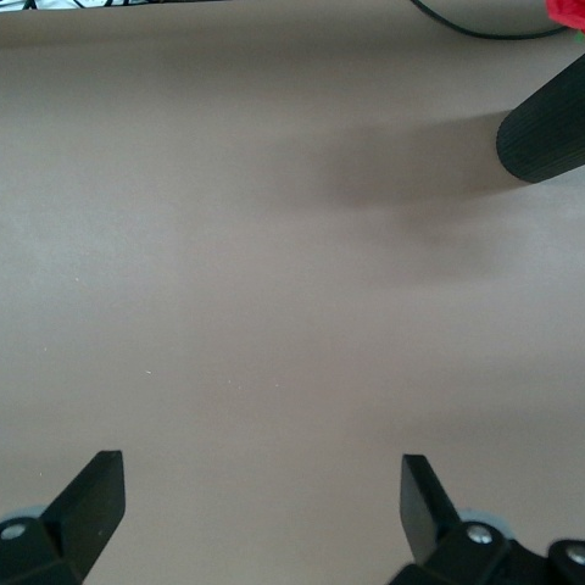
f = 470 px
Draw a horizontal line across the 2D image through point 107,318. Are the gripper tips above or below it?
Below
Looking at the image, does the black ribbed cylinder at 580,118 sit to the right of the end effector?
Yes
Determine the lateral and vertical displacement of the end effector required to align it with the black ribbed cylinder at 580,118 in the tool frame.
Right: 26.7 centimeters, then up: 18.6 centimeters
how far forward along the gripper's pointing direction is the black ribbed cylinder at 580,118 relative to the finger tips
Around 27.6 centimeters
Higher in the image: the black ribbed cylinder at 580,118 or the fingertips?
The black ribbed cylinder at 580,118
